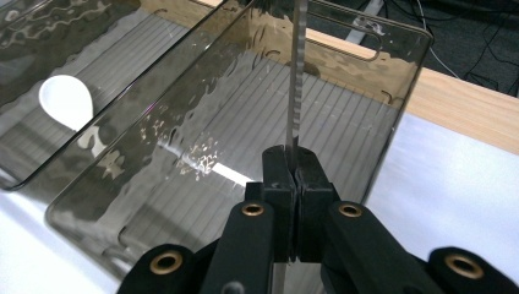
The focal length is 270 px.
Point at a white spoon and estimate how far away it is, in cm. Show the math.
Pixel: (66, 102)
Edge pixels: (51, 116), (83, 83)
Apparent size = √((83 - 51)² + (116 - 83)²) = 46 px
Real size ≈ 4.4 cm
Distance = focal length × real size / apparent size = 270 × 4.4 / 46 = 25.8 cm
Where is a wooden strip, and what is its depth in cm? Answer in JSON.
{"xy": [465, 110], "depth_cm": 27.8}
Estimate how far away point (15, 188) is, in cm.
15.6
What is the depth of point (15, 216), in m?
0.23
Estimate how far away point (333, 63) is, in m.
0.28
